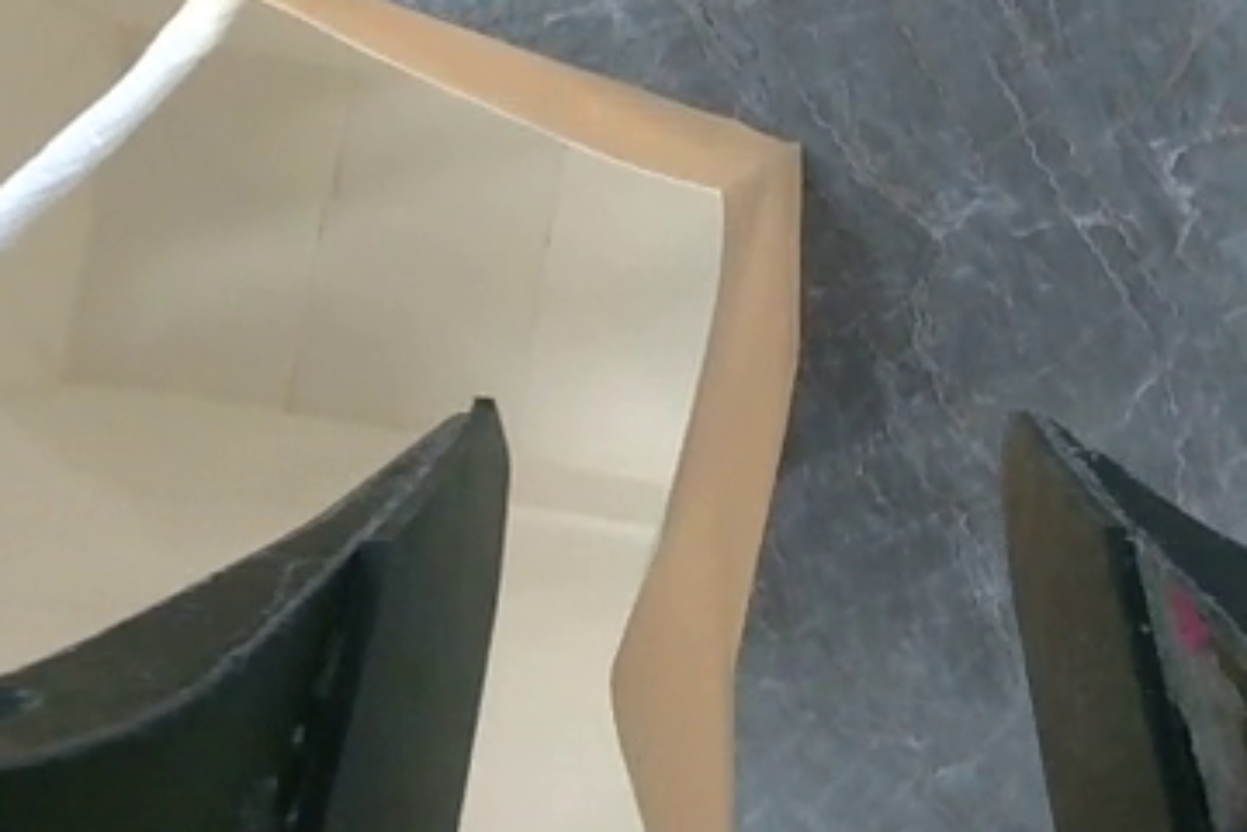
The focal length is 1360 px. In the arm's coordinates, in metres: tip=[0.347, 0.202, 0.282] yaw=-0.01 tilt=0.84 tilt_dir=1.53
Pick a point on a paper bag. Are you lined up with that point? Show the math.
Paper bag: at (386, 216)
Where the gripper would land if it went straight down: (733, 314)
Gap right in the picture ≈ -0.104 m
Gap up in the picture ≈ 0.031 m
Picture right, in the arm's axes = (cos(yaw), sin(yaw)) = (cos(-0.01), sin(-0.01)) = (1.000, -0.010)
Picture up, in the arm's axes = (-sin(yaw), cos(yaw)) = (0.010, 1.000)
Move = gap right × picture right + gap up × picture up = -0.104 × (1.000, -0.010) + 0.031 × (0.010, 1.000) = (-0.104, 0.032) m
Goal = tip + move = (0.347, 0.202) + (-0.104, 0.032) = (0.243, 0.234) m
Distance to move = √((-0.104)² + 0.032²) = 0.109 m
Lined up (within 0.02 m)? 0.109 ≥ 0.02, so no
